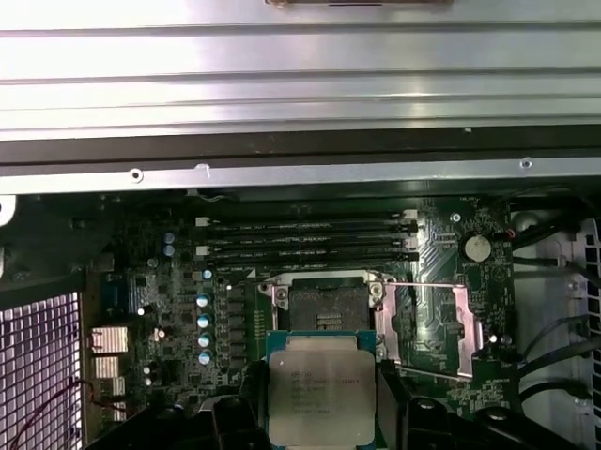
(1) quick q: the cpu @ 321,388 under 7.1cm from the cam? Answer yes or no.
Solution: No.
(2) Tell me the distance between the camera and the open socket @ 324,304. Answer in a sentence.
Solution: From the viewpoint of this photo, the open socket @ 324,304 is 27.7cm away.
(3) How much more distant from the viewpoint is pixel 230,15 than pixel 413,172? Answer in a sentence.
Solution: With pixel 413,172 set to zero depth, pixel 230,15 sits at 17.1cm.
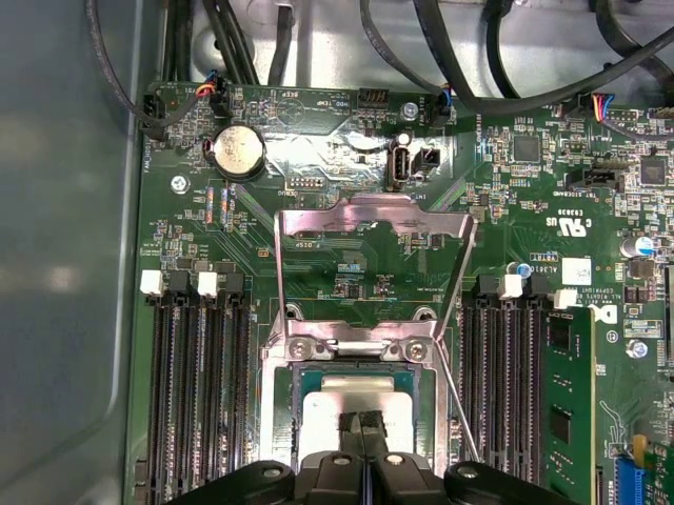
(4) quick q: the cpu @ 353,396 under 30cm from the cam? Answer yes or no.
Solution: Yes.
(5) Tell me the distance between the camera and pixel 64,384. Answer in a sentence.
Solution: From the viewpoint of this photo, pixel 64,384 is 12.7cm away.
(6) How much more distant from the viewpoint is pixel 252,17 than pixel 319,482? Answer in a sentence.
Solution: With pixel 319,482 set to zero depth, pixel 252,17 sits at 9.4cm.
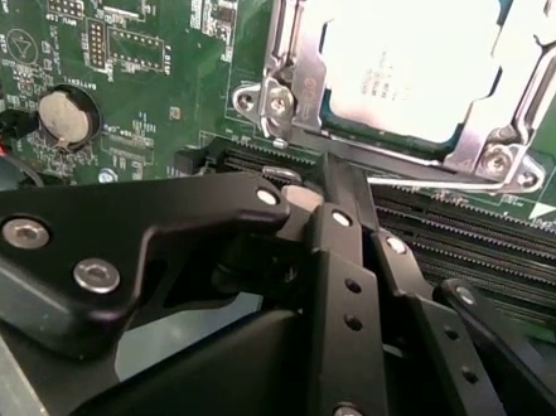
(7) quick q: the green motherboard @ 139,6 under 9.7cm from the cam? Answer yes or no.
Solution: No.
(8) Tell me the distance between the camera and pixel 509,283. Answer in a sentence.
Solution: From the viewpoint of this photo, pixel 509,283 is 17.6cm away.
(9) How much more distant from the viewpoint is the coin battery @ 66,115 than pixel 334,301? Answer in a sentence.
Solution: With pixel 334,301 set to zero depth, the coin battery @ 66,115 sits at 10.2cm.
